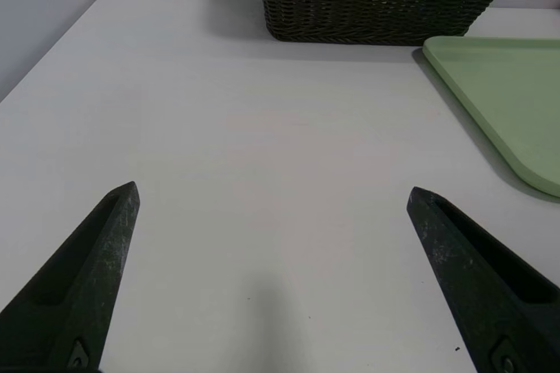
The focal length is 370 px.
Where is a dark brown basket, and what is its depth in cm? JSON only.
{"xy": [346, 21], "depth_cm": 41.0}
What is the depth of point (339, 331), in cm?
18.1
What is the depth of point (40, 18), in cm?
40.7
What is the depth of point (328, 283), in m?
0.20
